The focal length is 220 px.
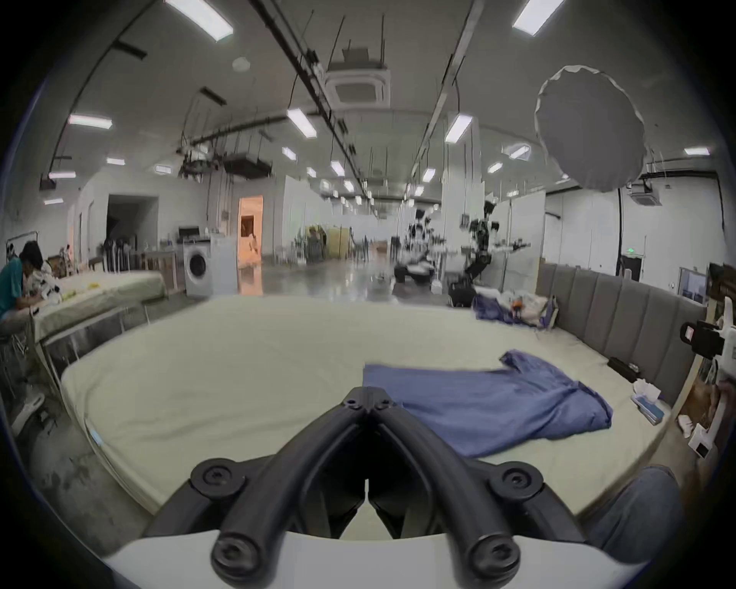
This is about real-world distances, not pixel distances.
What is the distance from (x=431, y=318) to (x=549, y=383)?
615mm

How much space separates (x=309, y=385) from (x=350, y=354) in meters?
0.184

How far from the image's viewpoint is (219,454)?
0.234 m

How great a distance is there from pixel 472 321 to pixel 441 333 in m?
0.297

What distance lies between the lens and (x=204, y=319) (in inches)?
29.84

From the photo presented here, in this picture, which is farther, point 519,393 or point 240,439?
point 519,393

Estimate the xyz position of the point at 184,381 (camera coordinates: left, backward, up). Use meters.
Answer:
(0.448, -0.379, -0.210)

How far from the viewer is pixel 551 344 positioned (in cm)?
73.6

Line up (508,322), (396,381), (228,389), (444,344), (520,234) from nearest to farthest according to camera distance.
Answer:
(228,389) → (396,381) → (444,344) → (508,322) → (520,234)

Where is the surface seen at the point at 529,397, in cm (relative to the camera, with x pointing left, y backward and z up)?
(-41.7, -42.0, -26.4)

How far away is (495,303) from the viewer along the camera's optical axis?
113.4 centimetres

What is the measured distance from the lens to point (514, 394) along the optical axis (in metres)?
0.444

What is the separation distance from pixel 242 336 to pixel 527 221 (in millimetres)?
3884

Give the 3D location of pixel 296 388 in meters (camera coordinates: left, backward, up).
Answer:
(0.163, -0.447, -0.210)

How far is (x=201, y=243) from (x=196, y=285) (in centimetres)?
61.5

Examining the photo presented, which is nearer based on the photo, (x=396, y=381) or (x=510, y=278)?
(x=396, y=381)

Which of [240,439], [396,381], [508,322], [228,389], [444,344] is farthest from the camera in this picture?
[508,322]

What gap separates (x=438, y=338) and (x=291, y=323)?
57.4 centimetres

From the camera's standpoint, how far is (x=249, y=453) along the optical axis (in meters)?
0.255

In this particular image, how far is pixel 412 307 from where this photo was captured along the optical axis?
1186 millimetres

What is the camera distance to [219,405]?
1.128ft

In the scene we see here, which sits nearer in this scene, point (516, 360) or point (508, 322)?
point (516, 360)

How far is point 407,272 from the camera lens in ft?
14.266
